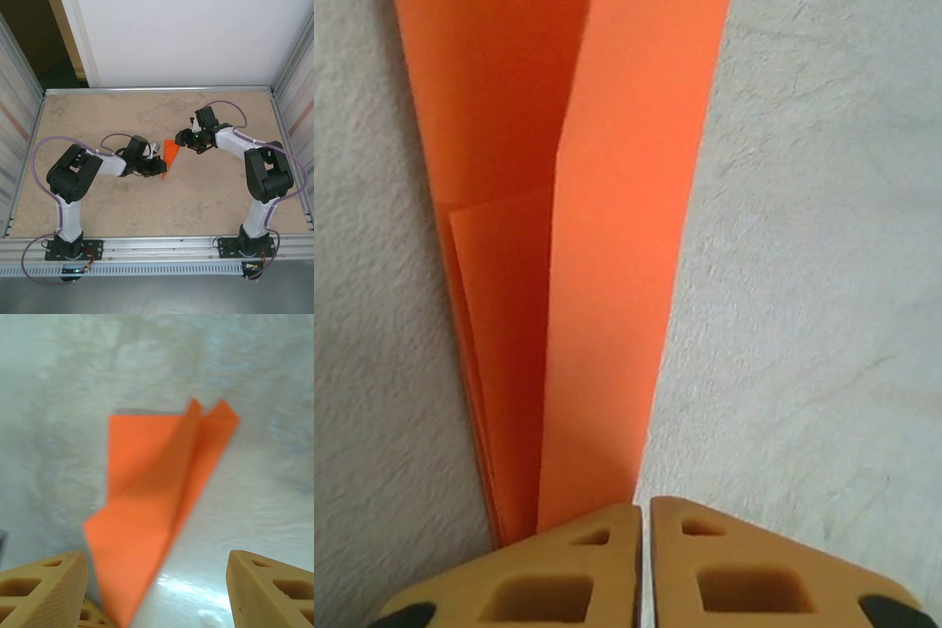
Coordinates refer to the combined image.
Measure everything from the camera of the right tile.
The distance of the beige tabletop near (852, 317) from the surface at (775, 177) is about 0.058 meters.
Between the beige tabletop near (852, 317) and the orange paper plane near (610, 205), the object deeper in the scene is the beige tabletop.
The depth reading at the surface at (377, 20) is 0.064 meters.
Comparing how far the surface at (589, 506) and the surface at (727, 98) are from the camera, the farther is the surface at (727, 98).
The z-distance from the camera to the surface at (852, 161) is 0.160 meters.
